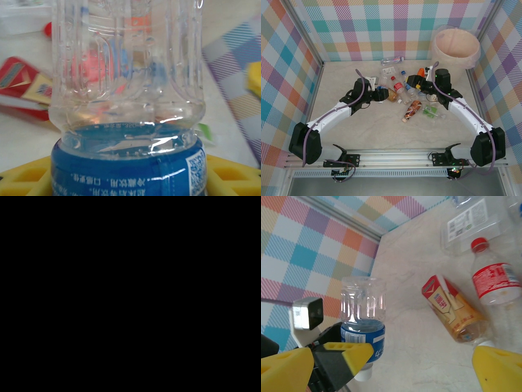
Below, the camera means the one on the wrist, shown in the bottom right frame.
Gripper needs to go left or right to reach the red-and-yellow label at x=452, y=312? right
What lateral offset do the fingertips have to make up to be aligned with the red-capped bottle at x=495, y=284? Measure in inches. 6.3 in right
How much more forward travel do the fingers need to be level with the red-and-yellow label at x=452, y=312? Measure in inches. approx. 6.9 in
